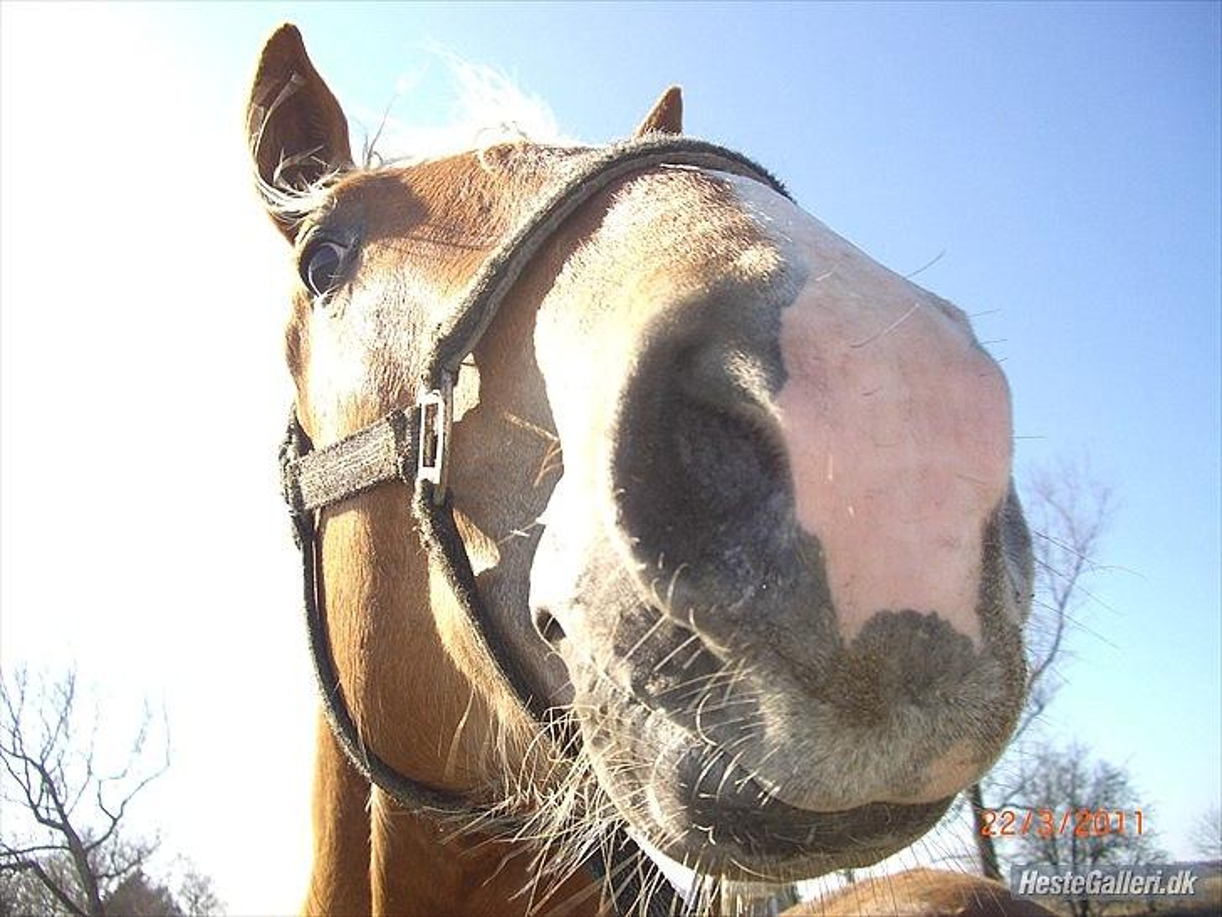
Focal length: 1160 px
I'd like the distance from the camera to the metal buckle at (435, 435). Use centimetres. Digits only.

54.6

